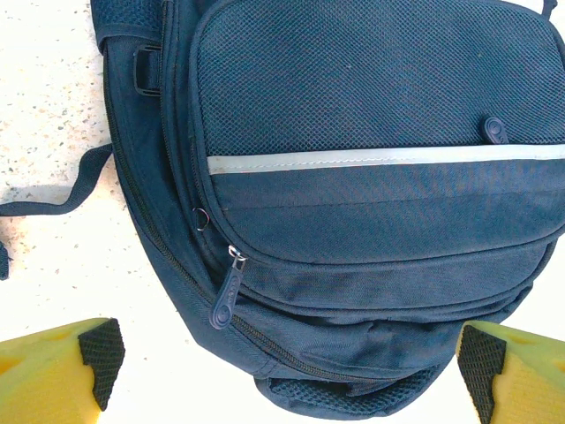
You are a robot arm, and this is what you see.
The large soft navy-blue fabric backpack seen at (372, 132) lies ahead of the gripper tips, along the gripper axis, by 12.4 centimeters.
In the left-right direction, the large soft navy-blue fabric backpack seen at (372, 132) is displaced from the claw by 4.6 centimeters to the right.
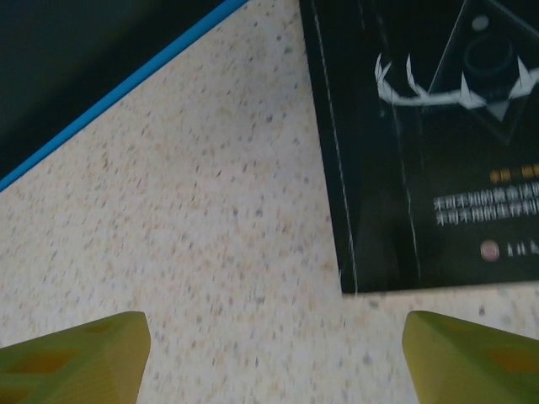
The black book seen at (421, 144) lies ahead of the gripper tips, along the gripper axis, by 7.2 centimeters.
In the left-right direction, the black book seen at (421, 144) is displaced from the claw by 6.4 centimeters to the right.
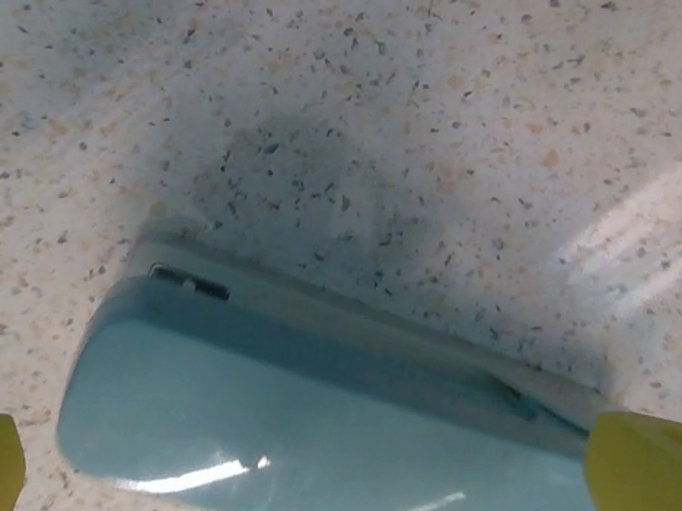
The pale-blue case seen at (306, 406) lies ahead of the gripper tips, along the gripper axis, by 1.3 centimeters.
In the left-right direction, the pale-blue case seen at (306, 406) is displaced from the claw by 0.1 centimeters to the right.
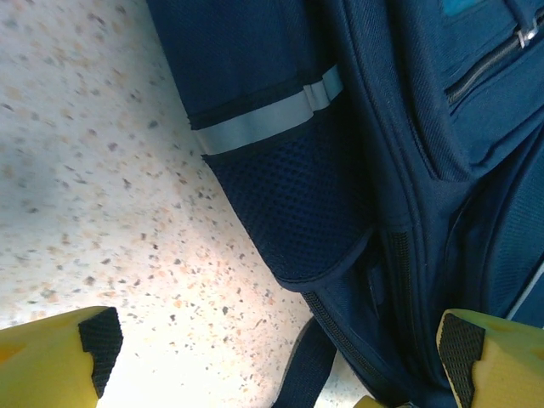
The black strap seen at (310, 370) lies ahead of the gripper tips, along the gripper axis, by 6.8 centimeters.
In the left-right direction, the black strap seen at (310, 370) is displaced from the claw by 2.1 centimeters to the right.
